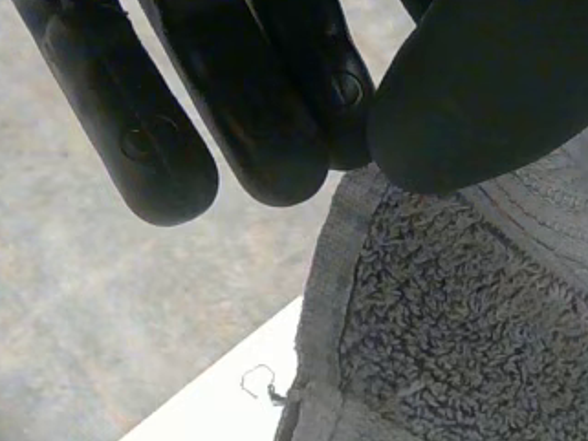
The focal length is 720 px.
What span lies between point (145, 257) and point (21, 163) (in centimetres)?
12.6

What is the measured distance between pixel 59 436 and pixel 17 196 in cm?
21.0

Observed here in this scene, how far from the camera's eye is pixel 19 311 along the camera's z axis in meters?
0.626

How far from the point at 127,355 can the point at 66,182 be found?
158 millimetres

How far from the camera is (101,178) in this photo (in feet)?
2.026

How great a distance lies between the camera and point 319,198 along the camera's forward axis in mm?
638

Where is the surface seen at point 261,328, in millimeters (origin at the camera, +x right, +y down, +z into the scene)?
(-28, 95, 637)

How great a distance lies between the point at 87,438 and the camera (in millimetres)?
644

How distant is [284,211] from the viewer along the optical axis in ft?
2.086

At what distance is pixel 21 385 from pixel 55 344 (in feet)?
0.148

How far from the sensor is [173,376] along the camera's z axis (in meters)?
0.644

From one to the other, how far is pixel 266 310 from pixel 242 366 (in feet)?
0.240

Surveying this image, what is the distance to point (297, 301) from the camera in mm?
630

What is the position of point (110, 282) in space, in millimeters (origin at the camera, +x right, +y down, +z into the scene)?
(-154, 53, 630)

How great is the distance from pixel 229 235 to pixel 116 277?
0.334ft

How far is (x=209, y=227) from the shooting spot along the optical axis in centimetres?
63.2

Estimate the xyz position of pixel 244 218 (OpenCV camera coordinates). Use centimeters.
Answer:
(-4.2, -0.2, 63.4)

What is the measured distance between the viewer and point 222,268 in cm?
63.7
